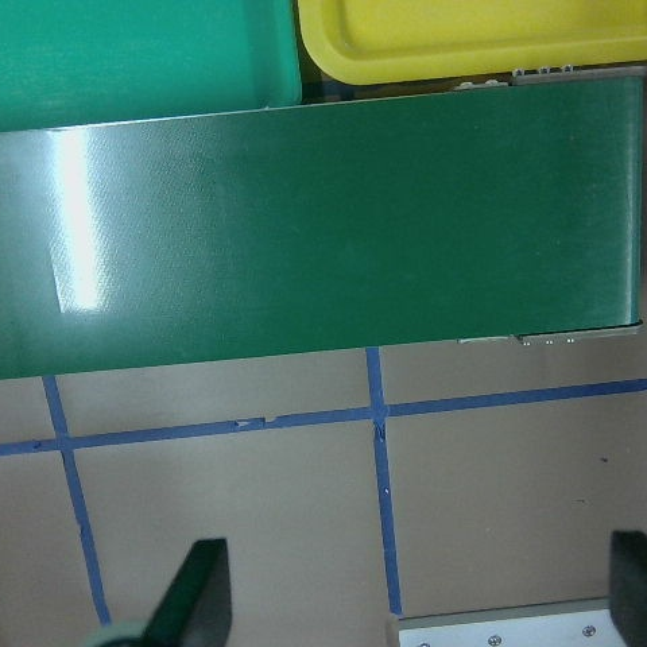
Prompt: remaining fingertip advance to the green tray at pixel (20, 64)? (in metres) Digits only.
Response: 0.280

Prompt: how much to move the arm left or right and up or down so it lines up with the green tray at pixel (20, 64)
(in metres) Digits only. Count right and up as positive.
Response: (-0.246, 0.202)

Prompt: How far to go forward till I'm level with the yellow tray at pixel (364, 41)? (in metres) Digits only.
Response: 0.283

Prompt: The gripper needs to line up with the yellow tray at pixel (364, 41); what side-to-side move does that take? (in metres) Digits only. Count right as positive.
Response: -0.016

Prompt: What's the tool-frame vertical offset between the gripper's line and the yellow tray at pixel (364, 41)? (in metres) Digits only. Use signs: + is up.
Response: 0.216

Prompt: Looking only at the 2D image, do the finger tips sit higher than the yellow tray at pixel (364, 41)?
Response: no

